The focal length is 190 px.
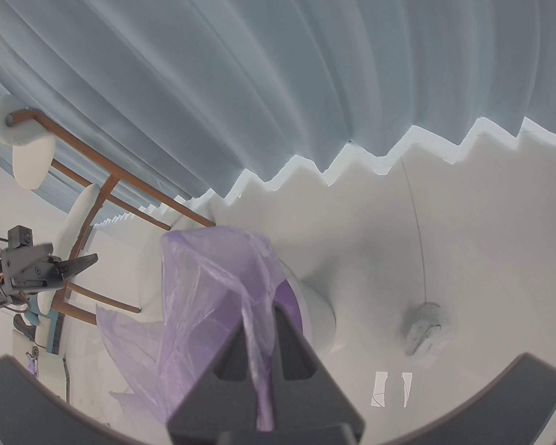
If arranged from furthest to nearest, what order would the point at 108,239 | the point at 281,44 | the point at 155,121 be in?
1. the point at 108,239
2. the point at 155,121
3. the point at 281,44

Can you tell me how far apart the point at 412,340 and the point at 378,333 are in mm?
89

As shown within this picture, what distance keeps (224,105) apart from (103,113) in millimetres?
411

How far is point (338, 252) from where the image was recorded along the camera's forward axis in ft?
1.41

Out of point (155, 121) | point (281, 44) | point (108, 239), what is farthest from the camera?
point (108, 239)

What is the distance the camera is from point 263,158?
1.792 feet

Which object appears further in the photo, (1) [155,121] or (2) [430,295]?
(1) [155,121]

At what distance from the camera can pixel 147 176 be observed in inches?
27.45

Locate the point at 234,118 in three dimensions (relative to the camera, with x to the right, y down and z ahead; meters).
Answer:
(-0.107, -0.262, 0.425)

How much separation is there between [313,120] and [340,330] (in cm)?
45.3

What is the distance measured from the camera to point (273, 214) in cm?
57.3

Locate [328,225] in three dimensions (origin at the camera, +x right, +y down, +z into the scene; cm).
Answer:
(12.7, 0.7, 47.1)

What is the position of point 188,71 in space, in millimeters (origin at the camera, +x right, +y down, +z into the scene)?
(-188, -324, 303)

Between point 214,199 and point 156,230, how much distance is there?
448mm

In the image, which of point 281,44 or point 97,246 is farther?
point 97,246

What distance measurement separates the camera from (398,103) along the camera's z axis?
315 mm

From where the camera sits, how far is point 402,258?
355 mm

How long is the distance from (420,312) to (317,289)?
0.22 meters

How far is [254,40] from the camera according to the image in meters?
0.23

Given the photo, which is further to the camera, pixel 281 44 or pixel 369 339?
pixel 369 339

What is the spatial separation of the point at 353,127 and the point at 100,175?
115.9 centimetres

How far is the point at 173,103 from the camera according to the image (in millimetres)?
411

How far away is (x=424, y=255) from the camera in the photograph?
333mm
